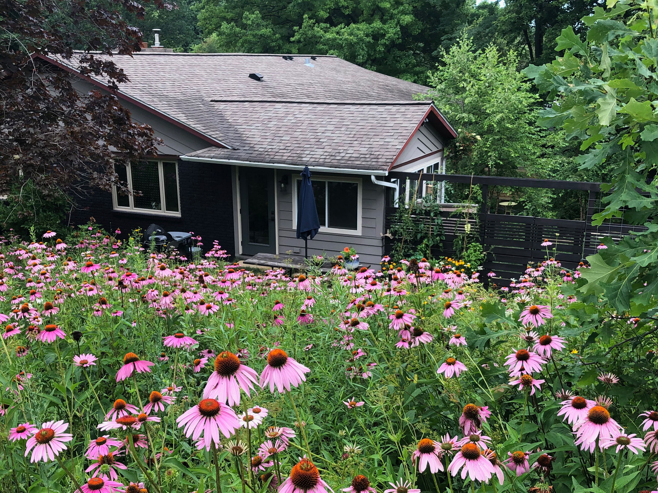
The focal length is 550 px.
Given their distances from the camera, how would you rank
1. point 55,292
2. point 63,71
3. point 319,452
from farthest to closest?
1. point 63,71
2. point 55,292
3. point 319,452

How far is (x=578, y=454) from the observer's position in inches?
86.7

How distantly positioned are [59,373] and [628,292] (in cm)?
270

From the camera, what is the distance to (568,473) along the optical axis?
2.07 m

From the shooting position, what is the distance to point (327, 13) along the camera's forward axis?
26.9m

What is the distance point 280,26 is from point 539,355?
2915 centimetres

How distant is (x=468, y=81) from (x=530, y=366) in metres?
15.2

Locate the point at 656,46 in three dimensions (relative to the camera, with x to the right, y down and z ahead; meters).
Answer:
(1.20, -0.73, 2.06)

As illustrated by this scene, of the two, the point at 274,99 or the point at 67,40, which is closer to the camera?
the point at 67,40

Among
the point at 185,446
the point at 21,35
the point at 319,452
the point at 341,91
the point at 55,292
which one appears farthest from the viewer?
the point at 341,91

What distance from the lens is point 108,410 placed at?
3096 millimetres

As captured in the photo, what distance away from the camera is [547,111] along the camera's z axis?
8.28 feet

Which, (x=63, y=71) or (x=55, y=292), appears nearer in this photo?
(x=55, y=292)

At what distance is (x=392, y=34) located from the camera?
25937mm

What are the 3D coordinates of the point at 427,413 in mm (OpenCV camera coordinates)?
(451, 763, 2543)

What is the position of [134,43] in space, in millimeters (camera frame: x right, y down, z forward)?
(-2868, -2986, 8052)

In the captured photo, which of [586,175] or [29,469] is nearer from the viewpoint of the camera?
[29,469]

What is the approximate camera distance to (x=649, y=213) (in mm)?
2472

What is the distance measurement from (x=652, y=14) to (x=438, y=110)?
40.4ft

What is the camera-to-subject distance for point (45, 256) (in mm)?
6019

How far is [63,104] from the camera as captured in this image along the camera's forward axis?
802 cm

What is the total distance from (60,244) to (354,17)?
86.4 feet

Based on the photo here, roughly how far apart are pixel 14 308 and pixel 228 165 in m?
7.86
